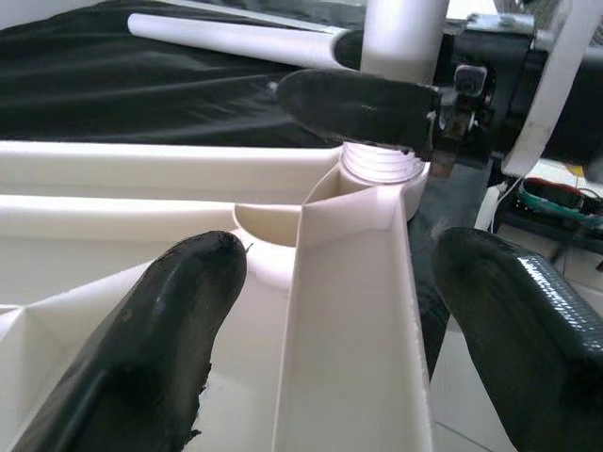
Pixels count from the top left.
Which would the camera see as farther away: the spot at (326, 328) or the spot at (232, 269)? the spot at (326, 328)
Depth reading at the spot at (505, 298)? ~2.8 in
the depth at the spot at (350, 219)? ~8.3 in
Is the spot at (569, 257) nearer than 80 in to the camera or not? yes
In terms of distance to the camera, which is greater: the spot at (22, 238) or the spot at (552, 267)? the spot at (22, 238)
